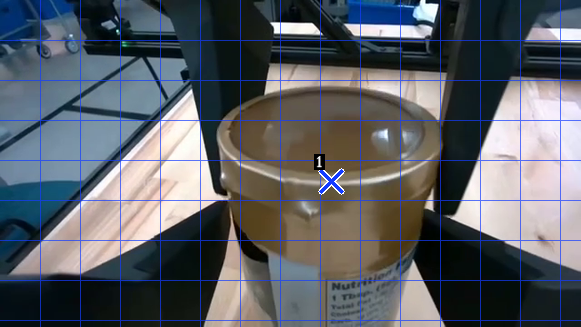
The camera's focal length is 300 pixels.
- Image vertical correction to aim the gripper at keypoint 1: up
